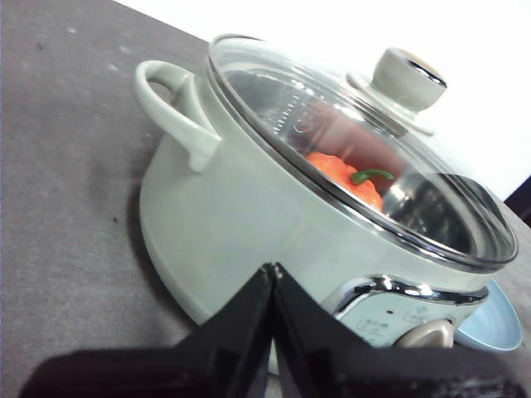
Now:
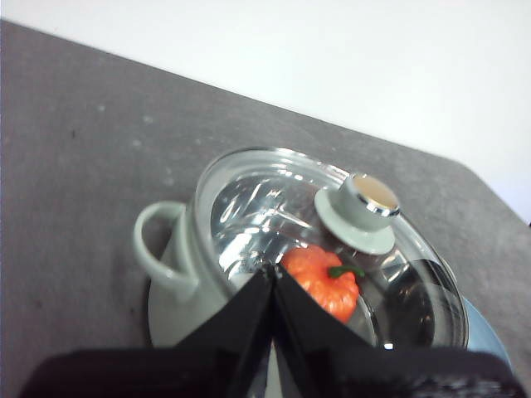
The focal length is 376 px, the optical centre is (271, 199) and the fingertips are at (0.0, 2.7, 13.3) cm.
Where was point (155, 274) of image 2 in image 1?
[168, 119]
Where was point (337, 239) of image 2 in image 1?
[375, 118]
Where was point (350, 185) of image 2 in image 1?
[396, 52]
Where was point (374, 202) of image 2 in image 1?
[425, 69]
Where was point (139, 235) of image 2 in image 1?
[143, 77]
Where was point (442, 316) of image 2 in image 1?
[478, 230]
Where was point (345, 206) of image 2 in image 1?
[389, 75]
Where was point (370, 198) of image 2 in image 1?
[421, 65]
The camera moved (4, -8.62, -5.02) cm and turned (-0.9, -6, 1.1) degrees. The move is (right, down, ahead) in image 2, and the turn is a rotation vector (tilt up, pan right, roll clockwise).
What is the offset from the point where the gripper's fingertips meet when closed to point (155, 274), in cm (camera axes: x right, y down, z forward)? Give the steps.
Match in image 1: (168, 119)
Lens distortion: small
With the camera's turn undone = (168, 119) rotated by (0.9, 6, -1.1) degrees = (207, 116)
Disparity in y = 116 − 274 = -158 px
Pixels from centre = 116 − 199 = -83 px
Depth = (focal length × move down − pixels from centre × move ahead) ÷ disparity = (376 × (-8.62) − (-83) × (-5.02)) ÷ (-158) = (-3241.12 − 416.66) ÷ (-158) = -3657.78 ÷ (-158) = 23.2 cm
Right of the camera = (x − centre x) × depth ÷ focal length = (155 − 271) × 23.2 ÷ 376 = -7.2 cm
Down from the camera = (y − centre y) × depth ÷ focal length = (274 − 199) × 23.2 ÷ 376 = 4.6 cm
From the fingertips = (right, down, depth) − fingertips = (-7.2, 4.6, 23.2) − (0.0, 2.7, 13.3) = (-7.2, 1.9, 9.9) cm
Would closing now pinch that exact spot? no
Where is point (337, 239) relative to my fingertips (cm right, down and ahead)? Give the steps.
Match in image 1: (375, 118)
Lens distortion: small
With the camera's turn undone = (375, 118) rotated by (0.9, 6, -1.1) degrees = (418, 106)
Disparity in y = 106 − 239 = -133 px
Pixels from centre = 106 − 199 = -93 px
Depth = (focal length × move down − pixels from centre × move ahead) ÷ disparity = (376 × (-8.62) − (-93) × (-5.02)) ÷ (-133) = (-3241.12 − 466.86) ÷ (-133) = -3707.98 ÷ (-133) = 27.9 cm
Right of the camera = (x − centre x) × depth ÷ focal length = (337 − 271) × 27.9 ÷ 376 = 4.9 cm
Down from the camera = (y − centre y) × depth ÷ focal length = (239 − 199) × 27.9 ÷ 376 = 3.0 cm
From the fingertips = (right, down, depth) − fingertips = (4.9, 3.0, 27.9) − (0.0, 2.7, 13.3) = (4.9, 0.3, 14.6) cm
Would closing now pinch that exact spot? no
